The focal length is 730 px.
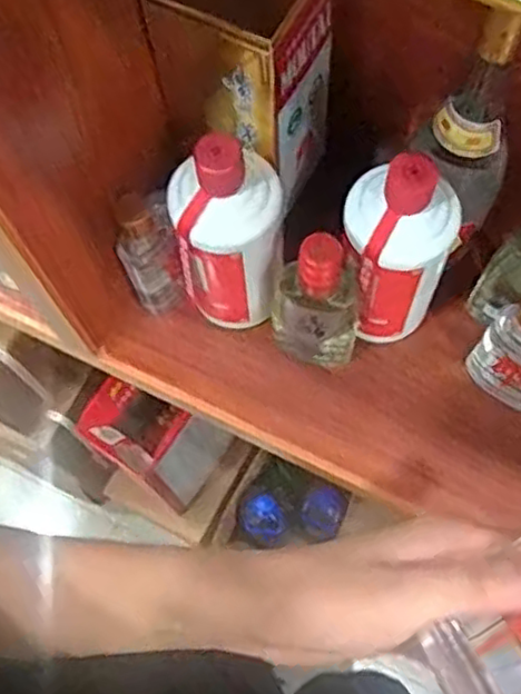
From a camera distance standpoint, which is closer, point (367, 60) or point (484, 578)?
point (484, 578)

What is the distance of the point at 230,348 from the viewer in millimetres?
599

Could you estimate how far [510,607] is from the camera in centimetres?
25.6

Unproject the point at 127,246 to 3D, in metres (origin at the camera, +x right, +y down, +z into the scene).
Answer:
(-0.095, -0.072, 0.531)

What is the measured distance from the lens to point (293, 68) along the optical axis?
458 mm

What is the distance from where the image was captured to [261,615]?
0.287m

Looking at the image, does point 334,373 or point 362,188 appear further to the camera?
point 334,373

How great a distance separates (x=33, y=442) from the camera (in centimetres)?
119.7

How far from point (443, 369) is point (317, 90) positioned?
238 millimetres

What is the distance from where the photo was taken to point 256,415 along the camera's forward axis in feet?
1.902

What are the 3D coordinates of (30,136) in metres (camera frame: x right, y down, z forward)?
(-0.141, -0.129, 0.461)

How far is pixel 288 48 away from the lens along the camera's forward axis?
44.0cm

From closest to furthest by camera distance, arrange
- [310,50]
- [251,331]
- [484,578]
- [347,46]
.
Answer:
[484,578], [310,50], [347,46], [251,331]

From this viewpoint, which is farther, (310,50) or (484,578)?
(310,50)

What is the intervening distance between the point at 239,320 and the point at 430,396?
0.164 metres

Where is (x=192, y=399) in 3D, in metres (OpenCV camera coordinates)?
(-0.054, 0.043, 0.586)

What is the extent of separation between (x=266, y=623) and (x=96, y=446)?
85.0cm

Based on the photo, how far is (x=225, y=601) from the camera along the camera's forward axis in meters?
0.294

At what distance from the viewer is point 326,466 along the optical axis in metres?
0.552

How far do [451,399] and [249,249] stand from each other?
0.207 meters

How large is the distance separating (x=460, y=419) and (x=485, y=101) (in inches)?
9.33

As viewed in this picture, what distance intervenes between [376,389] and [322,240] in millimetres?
175

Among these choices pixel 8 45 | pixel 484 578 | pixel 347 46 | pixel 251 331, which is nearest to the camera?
pixel 484 578
